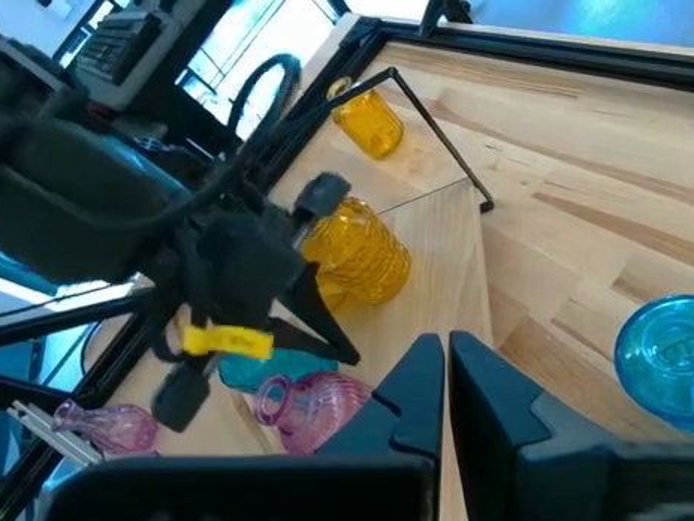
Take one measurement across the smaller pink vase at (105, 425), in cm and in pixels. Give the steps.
True span: about 5.0 cm
Edge pixels: (104, 450), (107, 407)
Apparent span = sqrt((107 - 104)^2 + (450 - 407)^2) = 43 px
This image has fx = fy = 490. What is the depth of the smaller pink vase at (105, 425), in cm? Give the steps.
Distance = focal length * true span / apparent span = 490 * 5.0 / 43 = 57.0 cm
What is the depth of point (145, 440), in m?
0.606
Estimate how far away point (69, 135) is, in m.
0.190
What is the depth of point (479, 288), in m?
0.389
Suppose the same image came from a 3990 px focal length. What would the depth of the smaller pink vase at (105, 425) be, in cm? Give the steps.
Distance = focal length * true span / apparent span = 3990 * 5.0 / 43 = 464.0 cm
